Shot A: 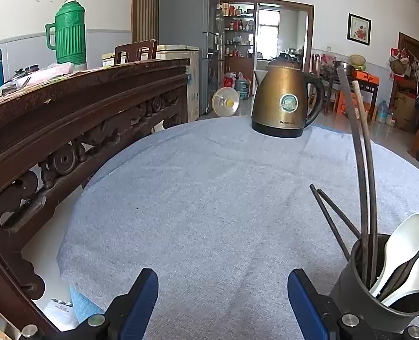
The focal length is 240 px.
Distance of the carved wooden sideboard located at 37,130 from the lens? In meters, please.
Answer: roughly 0.317m
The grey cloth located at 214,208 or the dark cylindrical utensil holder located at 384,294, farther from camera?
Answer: the grey cloth
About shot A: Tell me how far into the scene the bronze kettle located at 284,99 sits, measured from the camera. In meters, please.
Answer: roughly 0.603m
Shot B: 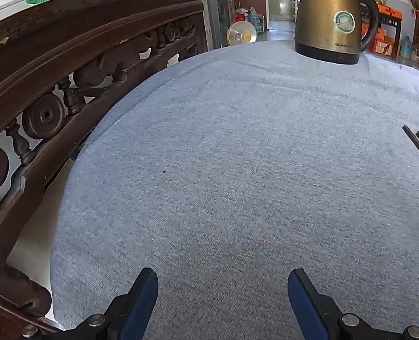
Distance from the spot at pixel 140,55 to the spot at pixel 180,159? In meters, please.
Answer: roughly 0.359m
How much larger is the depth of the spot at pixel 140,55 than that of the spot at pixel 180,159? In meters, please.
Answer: roughly 0.236m
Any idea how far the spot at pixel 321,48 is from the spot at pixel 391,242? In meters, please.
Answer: roughly 0.442m
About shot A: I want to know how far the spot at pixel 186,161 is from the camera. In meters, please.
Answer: roughly 0.501m
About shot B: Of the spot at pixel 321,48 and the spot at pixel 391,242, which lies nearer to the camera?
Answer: the spot at pixel 391,242
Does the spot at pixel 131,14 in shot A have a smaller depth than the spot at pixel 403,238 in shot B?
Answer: no
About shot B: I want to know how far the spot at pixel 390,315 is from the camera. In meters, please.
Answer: roughly 0.097m
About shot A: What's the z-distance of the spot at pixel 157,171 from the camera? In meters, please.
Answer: roughly 0.463m
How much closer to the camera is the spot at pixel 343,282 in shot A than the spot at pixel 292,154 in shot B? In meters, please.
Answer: 0.075m
